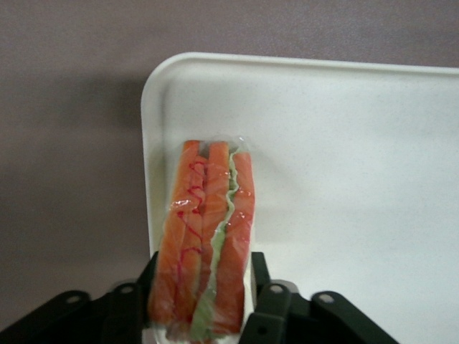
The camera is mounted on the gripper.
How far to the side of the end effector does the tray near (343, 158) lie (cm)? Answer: 9.1 to the right
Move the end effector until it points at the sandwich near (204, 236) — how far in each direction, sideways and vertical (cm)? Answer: 0.1 to the left, 2.8 up
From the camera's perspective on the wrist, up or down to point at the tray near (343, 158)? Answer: up
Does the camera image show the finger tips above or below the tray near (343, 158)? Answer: below
